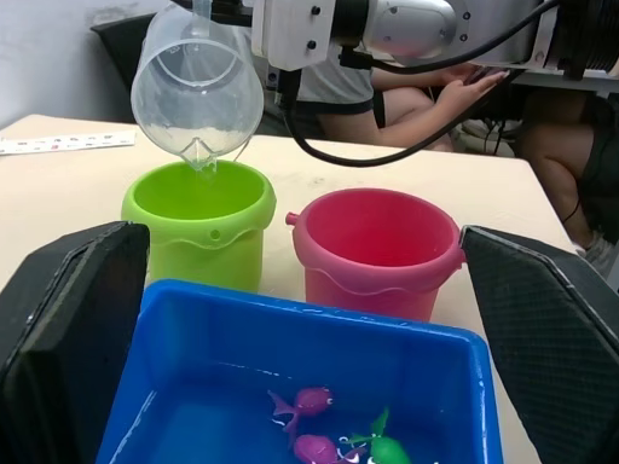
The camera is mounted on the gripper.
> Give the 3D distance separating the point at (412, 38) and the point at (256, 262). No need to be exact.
20 centimeters
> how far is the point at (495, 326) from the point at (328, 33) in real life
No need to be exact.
24 centimeters
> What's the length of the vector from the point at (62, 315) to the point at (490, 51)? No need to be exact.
31 centimeters
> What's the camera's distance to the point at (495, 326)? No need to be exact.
9 centimeters
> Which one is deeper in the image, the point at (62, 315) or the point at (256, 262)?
the point at (256, 262)
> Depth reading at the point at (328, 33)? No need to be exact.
28 centimeters
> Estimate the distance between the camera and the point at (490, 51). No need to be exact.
31 centimeters
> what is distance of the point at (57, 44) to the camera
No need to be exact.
79 centimeters
